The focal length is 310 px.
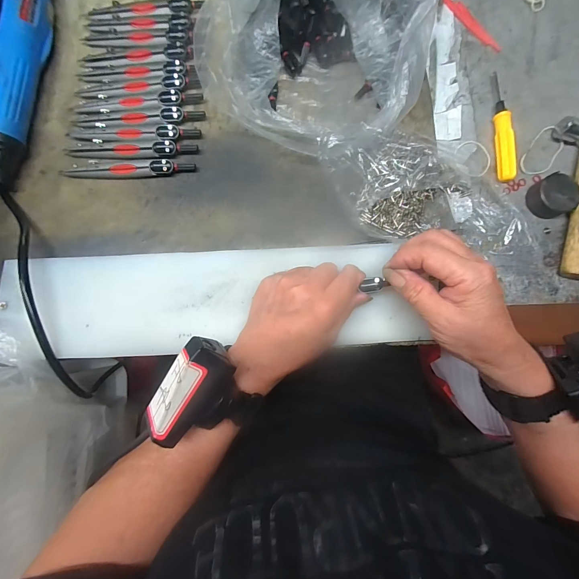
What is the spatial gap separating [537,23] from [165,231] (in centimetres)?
45.9

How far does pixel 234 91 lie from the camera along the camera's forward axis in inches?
11.94

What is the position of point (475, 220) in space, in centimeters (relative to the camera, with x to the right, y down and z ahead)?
(18.5, -6.9, 30.9)

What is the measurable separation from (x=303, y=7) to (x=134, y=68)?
0.18 m

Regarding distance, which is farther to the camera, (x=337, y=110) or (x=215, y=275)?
(x=337, y=110)

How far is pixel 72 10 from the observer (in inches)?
13.00

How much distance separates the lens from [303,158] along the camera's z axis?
315 mm

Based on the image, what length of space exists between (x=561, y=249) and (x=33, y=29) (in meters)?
0.56

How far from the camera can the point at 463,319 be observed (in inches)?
8.51

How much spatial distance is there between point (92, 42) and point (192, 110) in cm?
12.7

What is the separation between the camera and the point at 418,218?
303mm

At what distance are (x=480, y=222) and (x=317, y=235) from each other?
0.535 feet

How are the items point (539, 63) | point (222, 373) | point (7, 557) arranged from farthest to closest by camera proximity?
point (539, 63), point (7, 557), point (222, 373)

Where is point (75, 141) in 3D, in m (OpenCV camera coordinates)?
(-0.213, -0.147, 0.308)

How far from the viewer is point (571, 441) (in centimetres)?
22.3

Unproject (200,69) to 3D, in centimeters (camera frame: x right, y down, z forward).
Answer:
(-8.0, -19.8, 27.9)

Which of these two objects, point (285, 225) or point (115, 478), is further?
point (285, 225)

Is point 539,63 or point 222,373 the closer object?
point 222,373

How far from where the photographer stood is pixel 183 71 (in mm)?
311

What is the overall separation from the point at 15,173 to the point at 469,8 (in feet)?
1.65

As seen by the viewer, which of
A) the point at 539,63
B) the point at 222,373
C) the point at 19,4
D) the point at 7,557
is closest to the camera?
the point at 222,373

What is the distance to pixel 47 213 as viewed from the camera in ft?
0.99

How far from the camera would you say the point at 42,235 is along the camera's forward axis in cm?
29.9
